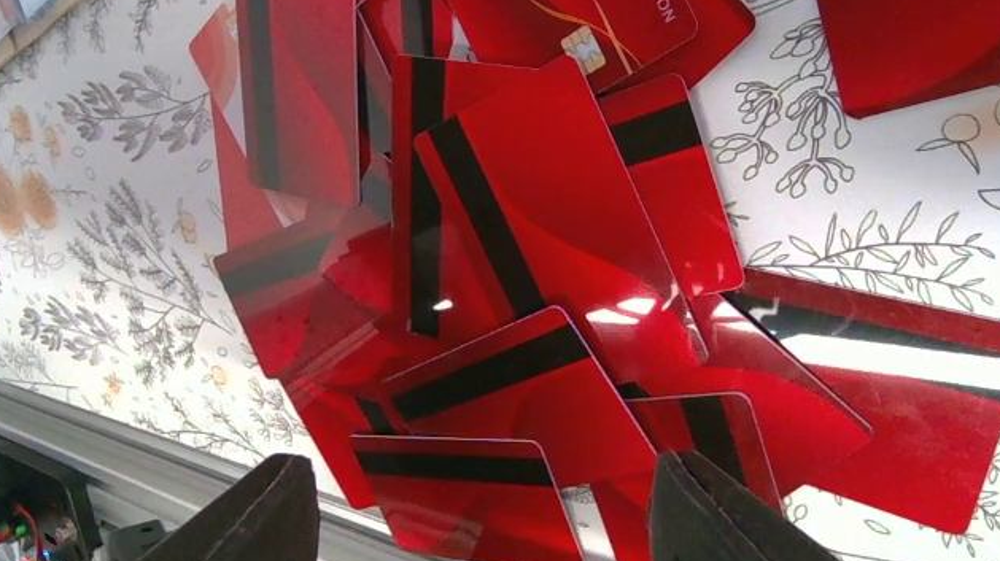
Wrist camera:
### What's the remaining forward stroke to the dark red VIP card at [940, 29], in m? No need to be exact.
That'd be 0.07 metres.

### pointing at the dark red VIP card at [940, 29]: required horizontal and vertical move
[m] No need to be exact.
0.09 metres right and 0.05 metres up in the tool frame.

